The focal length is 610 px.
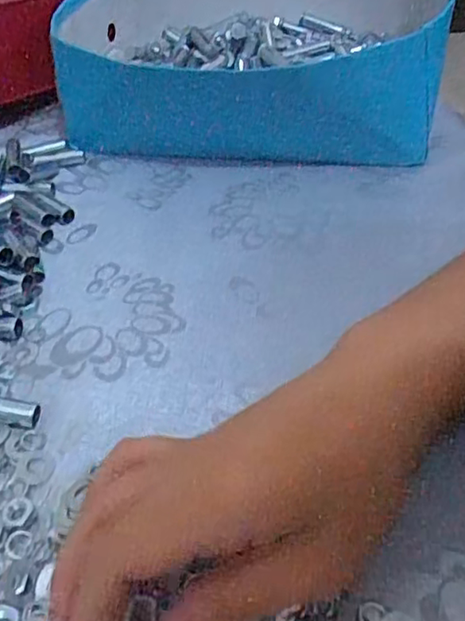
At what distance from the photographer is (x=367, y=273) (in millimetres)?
371

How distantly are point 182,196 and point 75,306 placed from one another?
0.392ft

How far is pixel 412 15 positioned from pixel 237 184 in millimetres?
247

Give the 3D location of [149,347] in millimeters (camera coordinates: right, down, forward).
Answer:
(-45, 20, 335)

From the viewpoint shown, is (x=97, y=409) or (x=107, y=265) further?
(x=107, y=265)

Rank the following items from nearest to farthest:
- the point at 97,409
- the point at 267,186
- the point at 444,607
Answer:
the point at 444,607 → the point at 97,409 → the point at 267,186

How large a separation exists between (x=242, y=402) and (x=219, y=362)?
27 mm

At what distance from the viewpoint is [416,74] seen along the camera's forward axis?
0.40 metres

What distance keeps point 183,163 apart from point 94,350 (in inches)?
7.30

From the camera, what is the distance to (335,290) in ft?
1.19

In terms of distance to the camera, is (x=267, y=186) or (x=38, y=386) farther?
(x=267, y=186)

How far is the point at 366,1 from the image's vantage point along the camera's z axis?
544 mm

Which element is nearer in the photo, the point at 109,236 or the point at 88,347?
the point at 88,347

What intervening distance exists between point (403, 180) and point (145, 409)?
24.8cm

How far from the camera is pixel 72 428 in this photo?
0.30 m

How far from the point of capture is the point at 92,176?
0.46 metres

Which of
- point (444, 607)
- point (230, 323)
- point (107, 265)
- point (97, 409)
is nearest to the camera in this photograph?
point (444, 607)

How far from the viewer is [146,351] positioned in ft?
1.09

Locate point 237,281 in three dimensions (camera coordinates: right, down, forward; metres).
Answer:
(0.003, -0.017, 0.366)

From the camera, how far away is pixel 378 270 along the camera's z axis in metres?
0.37

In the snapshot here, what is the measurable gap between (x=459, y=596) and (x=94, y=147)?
0.38 m

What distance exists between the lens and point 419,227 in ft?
1.30

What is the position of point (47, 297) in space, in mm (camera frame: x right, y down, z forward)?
(-111, -8, 368)
